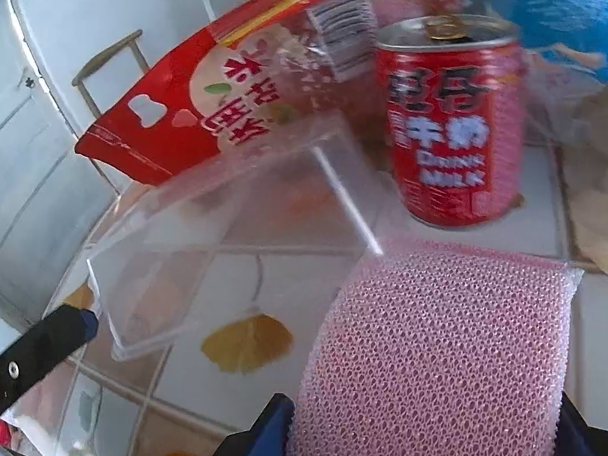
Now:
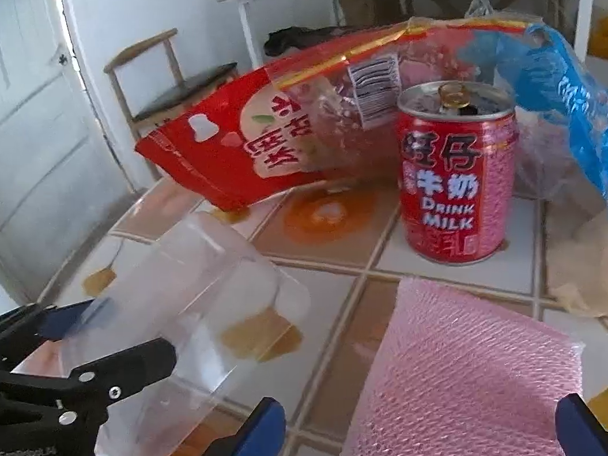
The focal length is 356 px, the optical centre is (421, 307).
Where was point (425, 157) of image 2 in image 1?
[417, 101]
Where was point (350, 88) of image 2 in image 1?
[315, 36]
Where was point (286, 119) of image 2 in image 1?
[246, 84]
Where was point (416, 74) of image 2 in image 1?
[394, 11]
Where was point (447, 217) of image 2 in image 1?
[450, 172]
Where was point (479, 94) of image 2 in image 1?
[472, 26]
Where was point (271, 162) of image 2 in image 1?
[238, 138]
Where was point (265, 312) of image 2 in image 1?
[249, 312]
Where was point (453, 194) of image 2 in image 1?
[455, 143]
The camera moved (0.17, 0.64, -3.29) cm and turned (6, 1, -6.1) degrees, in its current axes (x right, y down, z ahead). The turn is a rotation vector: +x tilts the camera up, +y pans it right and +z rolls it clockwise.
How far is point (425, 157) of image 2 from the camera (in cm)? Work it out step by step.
Same point in image 1: (417, 101)
Lens distortion: too large to triangulate
Depth by eye: about 16.4 cm
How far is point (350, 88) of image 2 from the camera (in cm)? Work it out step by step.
Same point in image 1: (315, 36)
Lens distortion: too large to triangulate
Depth by eye: about 16.4 cm
